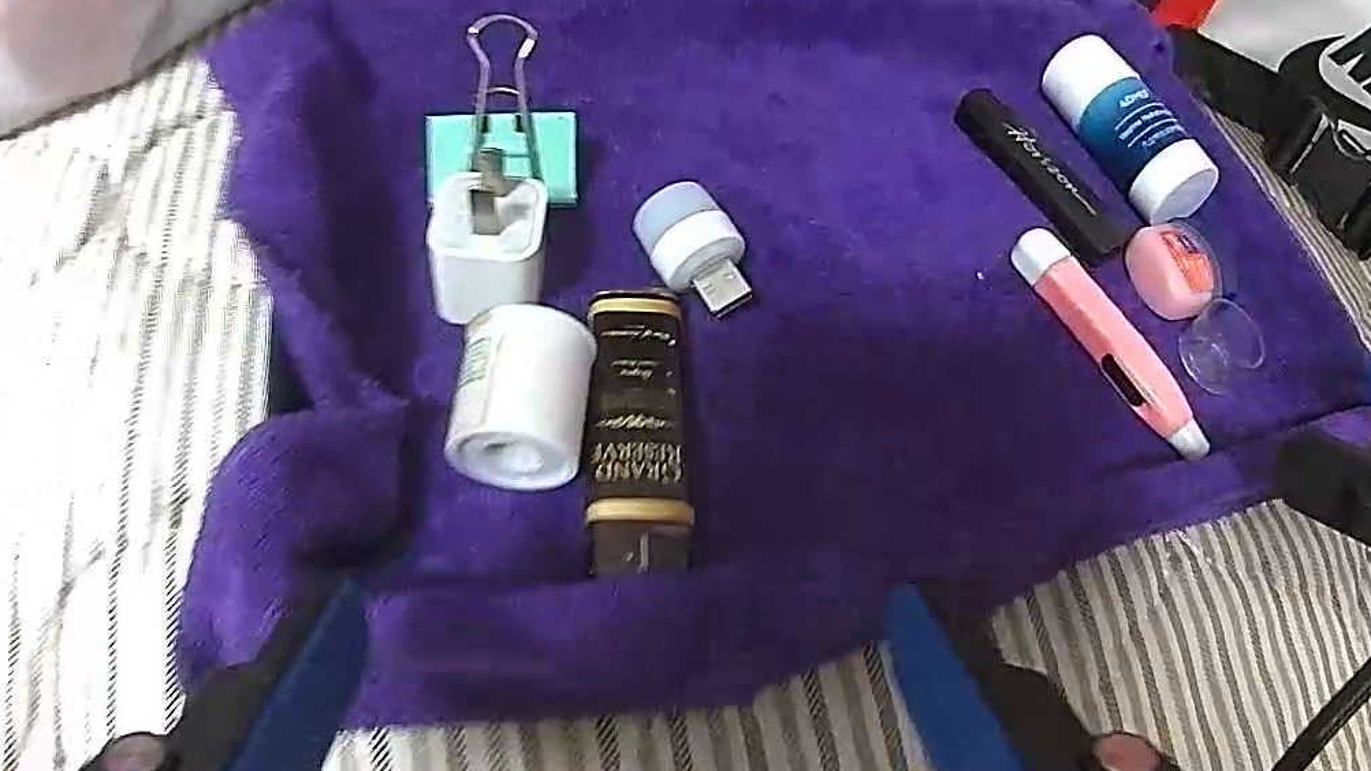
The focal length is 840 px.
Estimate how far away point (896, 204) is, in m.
0.25
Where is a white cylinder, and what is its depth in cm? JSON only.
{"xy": [517, 398], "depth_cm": 17.0}
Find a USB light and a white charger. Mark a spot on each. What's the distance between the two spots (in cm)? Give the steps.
USB light: pixel (696, 238), depth ~ 20.7 cm
White charger: pixel (487, 242), depth ~ 18.9 cm
Gap in the image plane ~ 4.9 cm
Depth gap = 20.7 - 18.9 = 1.8 cm
Distance = sqrt(gap in the image plane**2 + depth gap**2) = sqrt(4.9**2 + 1.8**2) = 5.2 cm
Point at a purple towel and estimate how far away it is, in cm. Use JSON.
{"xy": [822, 97], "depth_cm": 27.8}
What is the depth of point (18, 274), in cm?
21.0
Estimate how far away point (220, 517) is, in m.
0.14
